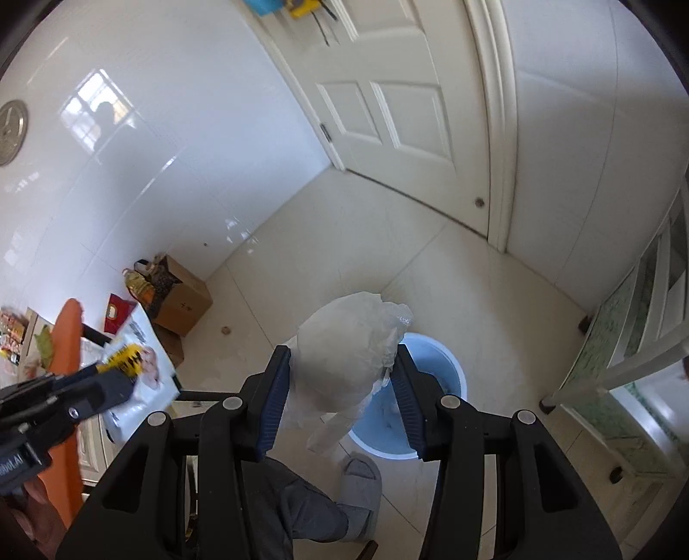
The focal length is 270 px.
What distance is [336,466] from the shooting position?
656 millimetres

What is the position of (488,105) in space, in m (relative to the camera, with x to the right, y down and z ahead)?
(0.328, -0.390, 0.417)

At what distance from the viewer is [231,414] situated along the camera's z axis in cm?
7.0

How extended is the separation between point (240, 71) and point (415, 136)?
824 millimetres

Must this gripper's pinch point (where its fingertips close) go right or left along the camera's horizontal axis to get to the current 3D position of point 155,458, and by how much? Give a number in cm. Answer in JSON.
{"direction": "left", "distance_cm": 5.0}

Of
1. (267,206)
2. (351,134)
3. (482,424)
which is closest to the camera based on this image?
(482,424)

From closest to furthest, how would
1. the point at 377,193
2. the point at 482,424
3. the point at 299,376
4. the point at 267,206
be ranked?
the point at 482,424
the point at 299,376
the point at 377,193
the point at 267,206

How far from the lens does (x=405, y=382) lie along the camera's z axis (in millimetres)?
91

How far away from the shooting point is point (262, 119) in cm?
103.9

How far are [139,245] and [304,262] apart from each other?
0.819 metres

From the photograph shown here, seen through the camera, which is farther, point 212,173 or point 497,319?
point 212,173

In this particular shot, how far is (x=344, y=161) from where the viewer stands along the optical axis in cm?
128.1

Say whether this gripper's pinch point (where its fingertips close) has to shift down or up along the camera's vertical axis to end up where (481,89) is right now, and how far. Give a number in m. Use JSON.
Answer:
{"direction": "up", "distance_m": 0.464}

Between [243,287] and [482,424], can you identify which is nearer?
[482,424]

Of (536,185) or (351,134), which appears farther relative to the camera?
(351,134)

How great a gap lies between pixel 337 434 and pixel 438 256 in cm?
86.2

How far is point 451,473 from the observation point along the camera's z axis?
4.8 centimetres

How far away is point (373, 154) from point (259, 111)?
1.881 feet

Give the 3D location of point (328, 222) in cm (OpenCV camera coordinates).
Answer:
(-5.1, -27.4, 118.5)

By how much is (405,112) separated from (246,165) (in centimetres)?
79.7

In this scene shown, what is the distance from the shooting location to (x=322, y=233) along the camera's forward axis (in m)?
1.164

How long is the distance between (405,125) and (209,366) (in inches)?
47.95

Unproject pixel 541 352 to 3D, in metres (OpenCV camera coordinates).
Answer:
(0.594, 0.202, 0.597)

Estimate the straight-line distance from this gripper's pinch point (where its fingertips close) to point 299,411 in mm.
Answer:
36

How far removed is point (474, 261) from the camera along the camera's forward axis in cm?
82.8

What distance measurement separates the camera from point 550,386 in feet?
1.759

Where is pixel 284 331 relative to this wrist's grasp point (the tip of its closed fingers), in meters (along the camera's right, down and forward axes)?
(-0.209, 0.146, 0.849)
